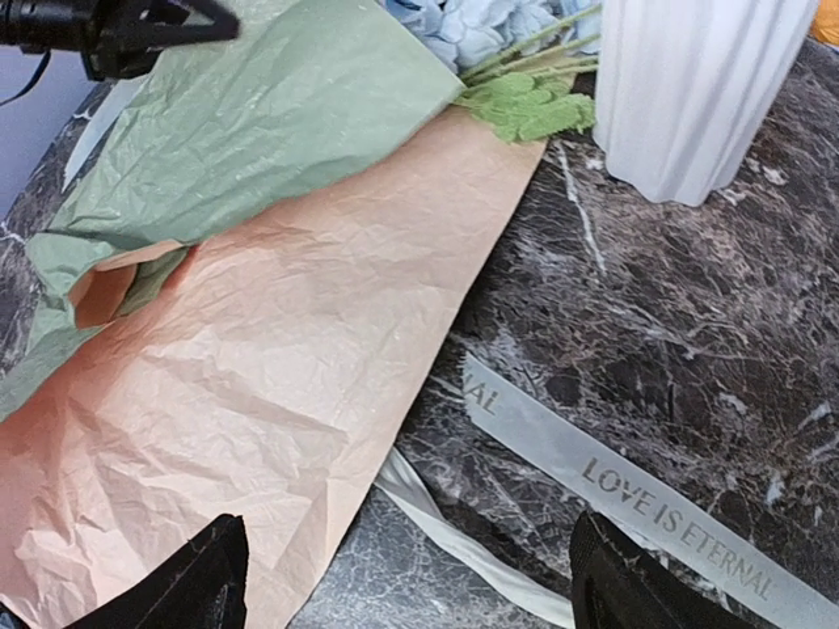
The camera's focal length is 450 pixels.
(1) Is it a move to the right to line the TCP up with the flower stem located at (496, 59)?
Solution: Yes.
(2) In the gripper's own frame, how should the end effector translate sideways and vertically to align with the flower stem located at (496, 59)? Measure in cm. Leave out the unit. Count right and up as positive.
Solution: 4.8, 12.1
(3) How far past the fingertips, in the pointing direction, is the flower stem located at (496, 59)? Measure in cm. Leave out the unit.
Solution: 19.9
